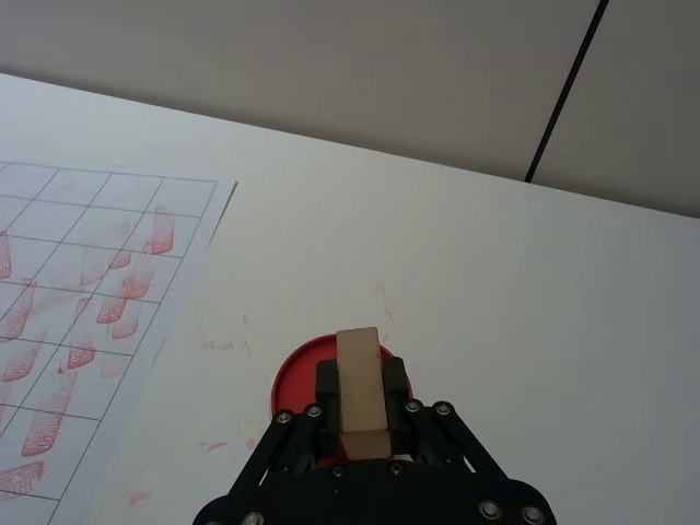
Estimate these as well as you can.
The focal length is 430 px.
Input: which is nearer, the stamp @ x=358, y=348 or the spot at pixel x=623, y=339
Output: The stamp @ x=358, y=348.
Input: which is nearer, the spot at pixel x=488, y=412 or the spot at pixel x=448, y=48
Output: The spot at pixel x=488, y=412.
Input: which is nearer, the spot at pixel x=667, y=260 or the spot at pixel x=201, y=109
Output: The spot at pixel x=667, y=260.
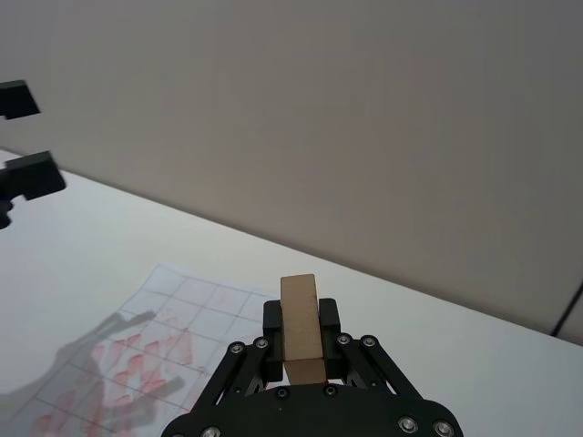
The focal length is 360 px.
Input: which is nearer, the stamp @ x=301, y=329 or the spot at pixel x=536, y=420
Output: The stamp @ x=301, y=329.
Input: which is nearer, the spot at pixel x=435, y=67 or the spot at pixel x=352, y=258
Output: The spot at pixel x=435, y=67.
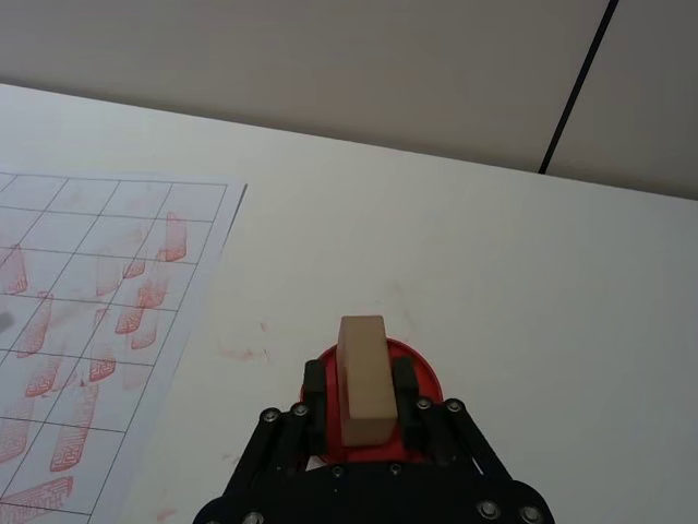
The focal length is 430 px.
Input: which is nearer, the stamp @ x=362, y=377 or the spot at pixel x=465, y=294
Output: The stamp @ x=362, y=377.
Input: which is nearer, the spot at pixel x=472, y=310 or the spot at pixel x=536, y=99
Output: The spot at pixel x=472, y=310.
